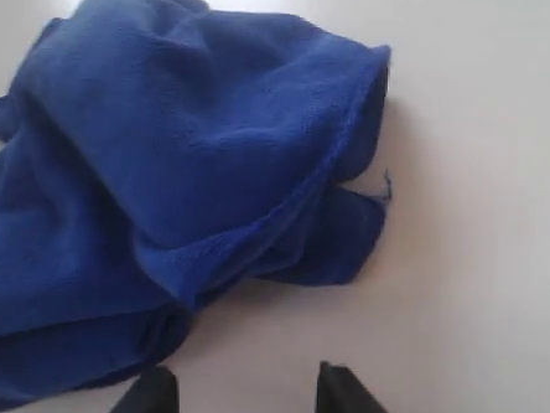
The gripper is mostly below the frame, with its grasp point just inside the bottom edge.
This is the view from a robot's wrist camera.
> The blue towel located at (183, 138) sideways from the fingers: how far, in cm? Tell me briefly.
1.8 cm left, more or less.
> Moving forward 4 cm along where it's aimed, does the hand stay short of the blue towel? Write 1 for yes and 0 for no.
1
